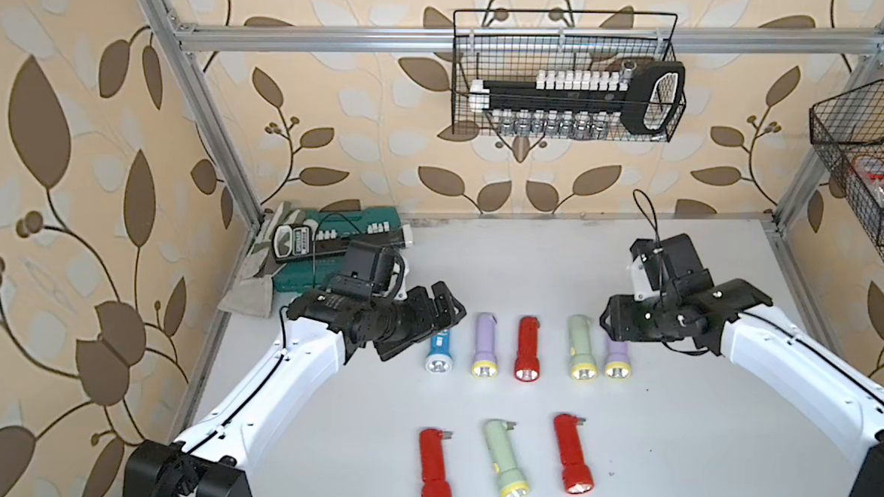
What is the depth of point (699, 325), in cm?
60.8
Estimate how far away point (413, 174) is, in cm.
117.8
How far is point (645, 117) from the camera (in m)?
0.879
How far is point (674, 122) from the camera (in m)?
0.877
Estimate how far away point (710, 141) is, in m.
1.106
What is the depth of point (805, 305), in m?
1.102
